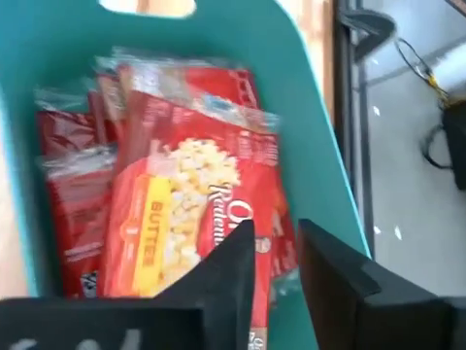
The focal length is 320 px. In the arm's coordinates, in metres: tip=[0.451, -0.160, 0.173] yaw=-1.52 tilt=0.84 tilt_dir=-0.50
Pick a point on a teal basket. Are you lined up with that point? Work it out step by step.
Teal basket: pixel (41, 38)
Going straight down, the gripper lands at: (193, 251)
Error right in the image ≈ -0.095 m
Error up in the image ≈ 0.115 m
Image right, in the arm's axes = (cos(yaw), sin(yaw)) = (cos(-1.52), sin(-1.52)) = (0.051, -0.999)
Image up, in the arm's axes = (-sin(yaw), cos(yaw)) = (0.999, 0.051)
Move = error right × image right + error up × image up = -0.095 × (0.051, -0.999) + 0.115 × (0.999, 0.051) = (0.110, 0.101) m
New position = tip + move = (0.451, -0.160) + (0.110, 0.101) = (0.561, -0.059) m
Distance to move = √(0.110² + 0.101²) = 0.149 m
Lined up (within 0.02 m)? 0.149 ≥ 0.02, so no
